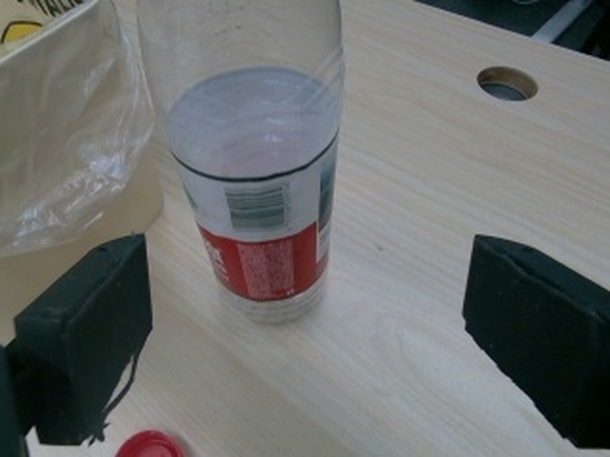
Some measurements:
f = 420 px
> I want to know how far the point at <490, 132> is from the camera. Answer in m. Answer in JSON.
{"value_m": 0.34}
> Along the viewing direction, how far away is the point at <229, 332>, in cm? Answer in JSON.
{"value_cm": 23}
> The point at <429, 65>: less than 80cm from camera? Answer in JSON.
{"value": true}
